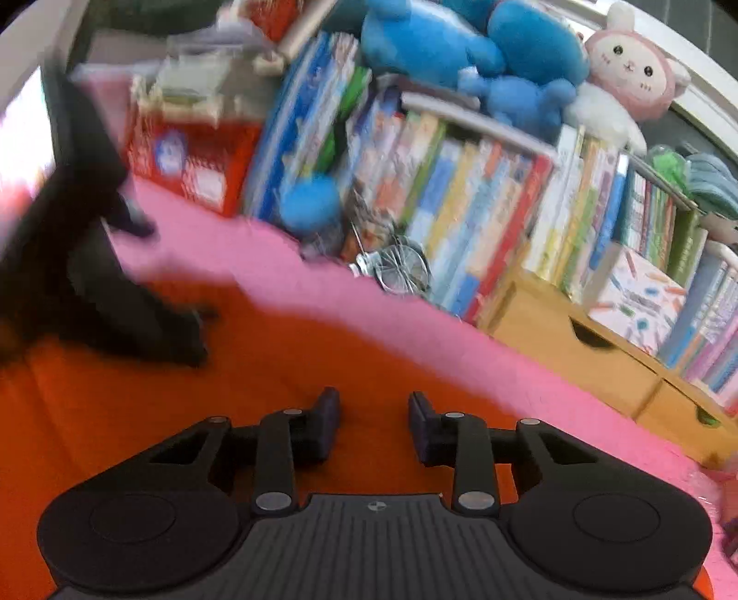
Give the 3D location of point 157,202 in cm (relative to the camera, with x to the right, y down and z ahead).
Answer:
(-31.0, -16.3, 39.9)

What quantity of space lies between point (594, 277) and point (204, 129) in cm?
56.8

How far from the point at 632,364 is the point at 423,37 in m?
0.464

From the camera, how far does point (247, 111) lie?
1.173 feet

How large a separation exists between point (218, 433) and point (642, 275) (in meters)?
0.410

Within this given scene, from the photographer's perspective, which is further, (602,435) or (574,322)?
(574,322)

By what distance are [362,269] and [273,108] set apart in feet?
0.855

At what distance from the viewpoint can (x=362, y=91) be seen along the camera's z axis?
0.363 meters

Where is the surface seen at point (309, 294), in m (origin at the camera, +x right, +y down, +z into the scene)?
(-0.066, -0.022, 0.336)

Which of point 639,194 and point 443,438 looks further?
point 639,194

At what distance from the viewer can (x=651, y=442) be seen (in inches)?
12.21

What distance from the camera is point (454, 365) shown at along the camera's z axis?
31.9cm

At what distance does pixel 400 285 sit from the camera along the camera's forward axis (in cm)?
40.9

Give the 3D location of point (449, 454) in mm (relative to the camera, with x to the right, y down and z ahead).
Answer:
(22, 43, 100)

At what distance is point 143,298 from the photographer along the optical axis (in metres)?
0.135

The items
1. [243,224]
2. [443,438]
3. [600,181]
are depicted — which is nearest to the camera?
[443,438]

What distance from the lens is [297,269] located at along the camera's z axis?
1.232 feet

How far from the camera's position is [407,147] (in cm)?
38.7

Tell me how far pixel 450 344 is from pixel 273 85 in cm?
41.5

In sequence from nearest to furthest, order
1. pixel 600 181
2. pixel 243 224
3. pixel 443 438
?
pixel 443 438 → pixel 600 181 → pixel 243 224

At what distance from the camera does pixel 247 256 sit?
14.02 inches

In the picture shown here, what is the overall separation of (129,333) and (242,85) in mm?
389

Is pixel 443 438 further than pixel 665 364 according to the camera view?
No
